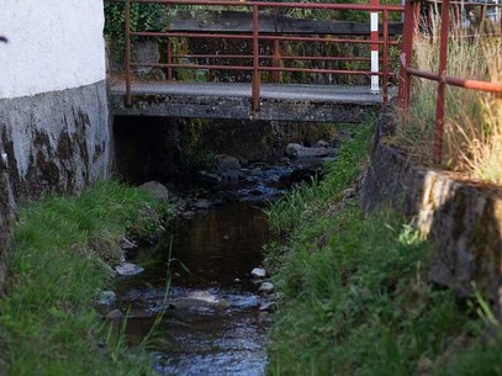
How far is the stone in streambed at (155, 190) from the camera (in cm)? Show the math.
Edge pixels: (139, 185), (168, 200)
True span ≈ 37.4 cm
Apparent span = √((168 - 139)² + (200 - 185)²) = 33 px
Focal length ≈ 1270 px
Distance from the camera = focal length · true span / apparent span = 1270 · 37.4 / 33 = 1439.3 cm
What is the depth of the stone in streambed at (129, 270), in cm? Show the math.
Edge pixels: (114, 269), (143, 269)
True span ≈ 24.9 cm
Apparent span = 143 - 114 = 29 px
Distance from the camera = focal length · true span / apparent span = 1270 · 24.9 / 29 = 1090.4 cm
